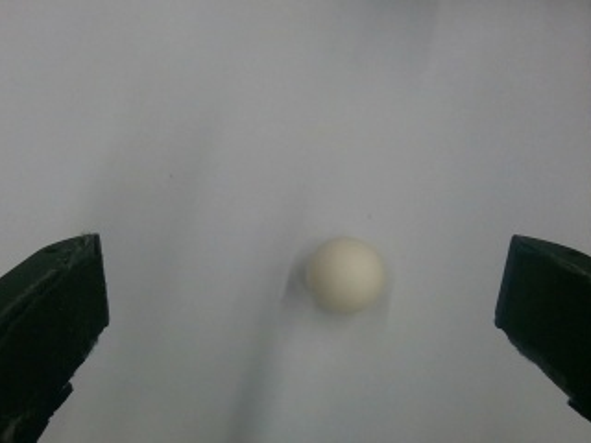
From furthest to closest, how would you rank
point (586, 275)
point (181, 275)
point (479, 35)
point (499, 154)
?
point (479, 35), point (499, 154), point (181, 275), point (586, 275)

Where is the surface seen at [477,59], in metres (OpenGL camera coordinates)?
(0.127, 0.113, -0.289)

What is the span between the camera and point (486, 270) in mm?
240

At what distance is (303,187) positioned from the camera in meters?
0.255

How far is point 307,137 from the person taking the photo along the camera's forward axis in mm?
267

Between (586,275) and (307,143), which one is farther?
(307,143)

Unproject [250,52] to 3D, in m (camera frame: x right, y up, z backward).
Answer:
(-0.033, 0.123, -0.290)

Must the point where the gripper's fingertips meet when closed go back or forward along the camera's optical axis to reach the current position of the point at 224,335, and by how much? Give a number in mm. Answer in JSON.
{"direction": "forward", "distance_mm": 111}

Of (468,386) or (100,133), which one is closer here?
(468,386)

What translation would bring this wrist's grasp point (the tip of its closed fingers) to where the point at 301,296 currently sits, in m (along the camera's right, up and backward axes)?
(0.002, -0.036, -0.119)

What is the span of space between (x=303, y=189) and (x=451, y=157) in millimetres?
97

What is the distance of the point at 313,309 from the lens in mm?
230

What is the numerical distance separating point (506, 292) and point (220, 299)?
169 millimetres

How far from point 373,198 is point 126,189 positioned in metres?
0.158

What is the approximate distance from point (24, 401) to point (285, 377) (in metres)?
0.174

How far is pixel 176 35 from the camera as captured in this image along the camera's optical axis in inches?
11.62

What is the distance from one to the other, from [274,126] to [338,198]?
0.219 feet

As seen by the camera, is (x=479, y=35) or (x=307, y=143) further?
(x=479, y=35)

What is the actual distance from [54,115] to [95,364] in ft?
0.575

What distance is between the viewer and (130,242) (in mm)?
241

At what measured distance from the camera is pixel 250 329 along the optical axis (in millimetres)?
226

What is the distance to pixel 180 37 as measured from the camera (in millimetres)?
295

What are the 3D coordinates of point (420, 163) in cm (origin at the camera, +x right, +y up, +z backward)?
(7.9, 3.7, -26.2)

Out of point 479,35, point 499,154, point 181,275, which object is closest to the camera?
point 181,275

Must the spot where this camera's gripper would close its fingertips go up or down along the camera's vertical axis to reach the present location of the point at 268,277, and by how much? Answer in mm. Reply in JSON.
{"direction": "down", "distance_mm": 26}

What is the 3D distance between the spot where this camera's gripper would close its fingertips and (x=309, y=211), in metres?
0.137

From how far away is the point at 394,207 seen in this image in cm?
25.1
